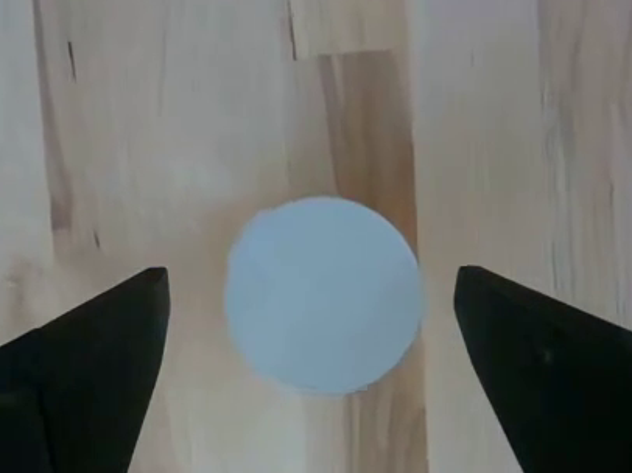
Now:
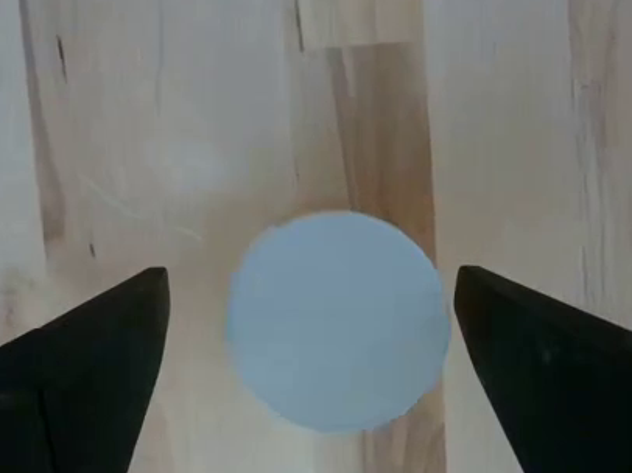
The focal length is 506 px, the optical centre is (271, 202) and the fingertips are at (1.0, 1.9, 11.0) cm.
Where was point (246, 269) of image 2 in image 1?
[242, 246]
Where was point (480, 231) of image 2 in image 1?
[459, 224]
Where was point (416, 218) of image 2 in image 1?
[400, 212]
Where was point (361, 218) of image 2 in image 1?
[347, 204]
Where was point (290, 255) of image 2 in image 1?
[281, 234]
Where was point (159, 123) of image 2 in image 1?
[161, 123]
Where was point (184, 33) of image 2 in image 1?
[187, 40]
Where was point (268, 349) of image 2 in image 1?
[262, 317]
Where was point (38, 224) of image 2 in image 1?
[46, 216]
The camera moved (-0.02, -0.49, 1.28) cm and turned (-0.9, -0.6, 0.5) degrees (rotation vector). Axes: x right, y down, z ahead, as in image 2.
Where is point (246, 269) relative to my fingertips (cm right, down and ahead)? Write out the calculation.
Match in image 1: (242, 246)
Lens distortion: small
With the camera's turn undone = (242, 246) rotated by (0.9, 0.6, -0.5) degrees = (248, 238)
Shift in y = 238 - 269 = -31 px
Pixels from centre = 238 - 202 = 36 px
Depth = (focal length · move down - pixels from centre · move ahead) / shift = (506 · (-0.49) - 36 · 1.28) / (-31) = (-247.94 - 46.08) / (-31) = -294.02 / (-31) = 9.5 cm
Right of the camera = (x - centre x) · depth / focal length = (246 - 271) · 9.5 / 506 = -0.5 cm
Down from the camera = (y - centre y) · depth / focal length = (269 - 202) · 9.5 / 506 = 1.3 cm
From the fingertips = (right, down, depth) - fingertips = (-0.5, 1.3, 9.5) - (1.0, 1.9, 11.0) = (-1.5, -0.6, -1.5) cm
Would the fingertips close on that exact spot? maybe
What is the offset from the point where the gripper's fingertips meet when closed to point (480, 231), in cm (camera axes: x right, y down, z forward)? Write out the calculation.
Match in image 1: (459, 224)
Lens distortion: small
With the camera's turn undone = (459, 224) rotated by (0.9, 0.6, -0.5) degrees = (465, 214)
Shift in y = 214 - 231 = -17 px
Pixels from centre = 214 - 202 = 12 px
Depth = (focal length · move down - pixels from centre · move ahead) / shift = (506 · (-0.49) - 12 · 1.28) / (-17) = (-247.94 - 15.36) / (-17) = -263.3 / (-17) = 15.5 cm
Right of the camera = (x - centre x) · depth / focal length = (480 - 271) · 15.5 / 506 = 6.4 cm
Down from the camera = (y - centre y) · depth / focal length = (231 - 202) · 15.5 / 506 = 0.9 cm
From the fingertips = (right, down, depth) - fingertips = (6.4, 0.9, 15.5) - (1.0, 1.9, 11.0) = (5.4, -1.0, 4.5) cm
Would the fingertips close on that exact spot? no
